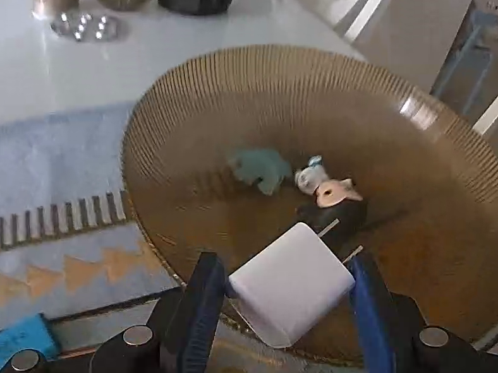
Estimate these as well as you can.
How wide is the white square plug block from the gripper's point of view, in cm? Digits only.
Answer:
3.2
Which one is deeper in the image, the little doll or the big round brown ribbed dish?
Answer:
big round brown ribbed dish
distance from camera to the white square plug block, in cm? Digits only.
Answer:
10.2
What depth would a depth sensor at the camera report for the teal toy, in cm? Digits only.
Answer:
28.1
